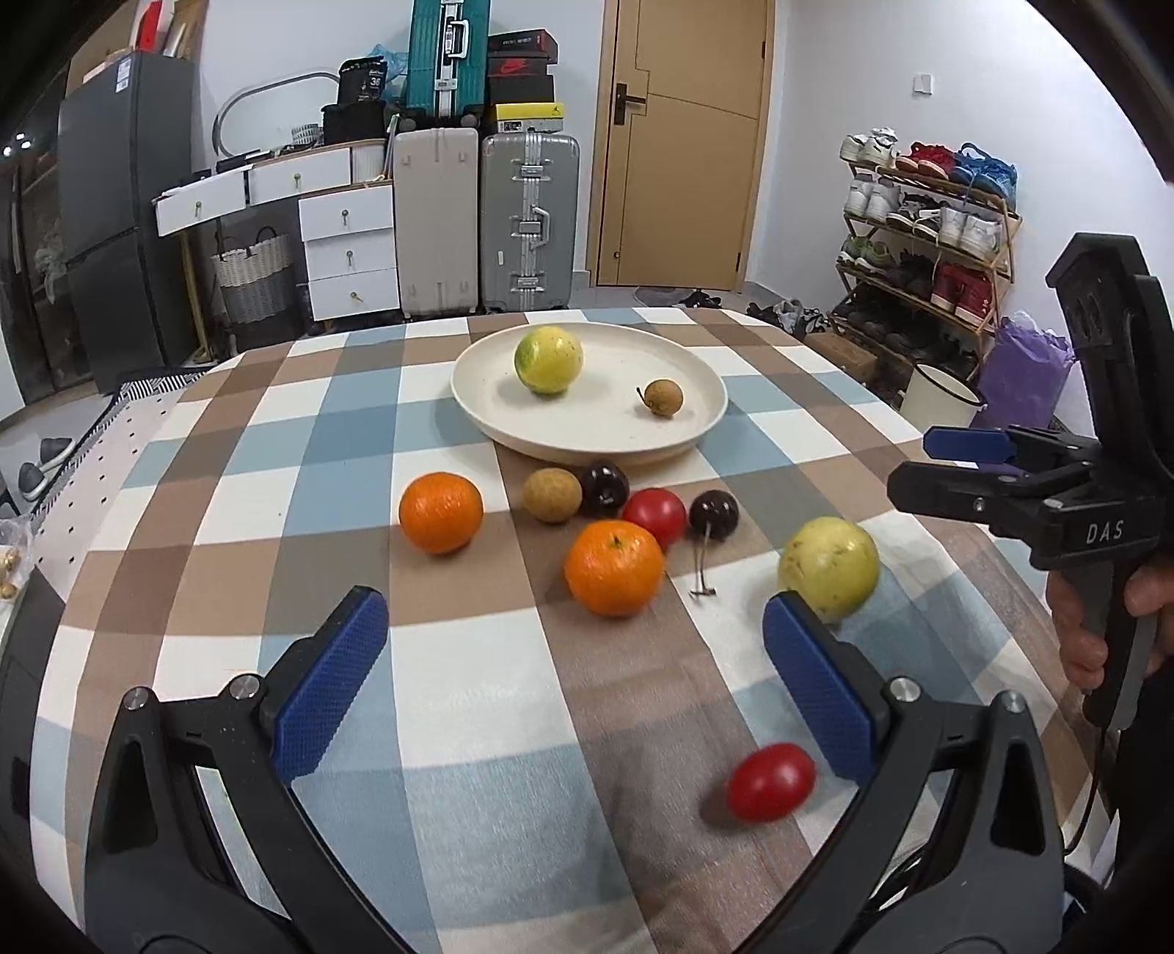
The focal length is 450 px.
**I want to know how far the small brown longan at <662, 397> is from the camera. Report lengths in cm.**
Roughly 35.1cm.

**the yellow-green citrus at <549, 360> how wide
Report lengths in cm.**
Roughly 5.7cm.

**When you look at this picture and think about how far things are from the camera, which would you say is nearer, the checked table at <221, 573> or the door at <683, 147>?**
The checked table.

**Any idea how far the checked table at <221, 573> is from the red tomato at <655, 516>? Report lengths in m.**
Roughly 0.265m.

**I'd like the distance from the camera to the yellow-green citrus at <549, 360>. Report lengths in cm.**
Roughly 35.5cm.

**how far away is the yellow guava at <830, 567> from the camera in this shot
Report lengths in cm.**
Roughly 18.8cm.

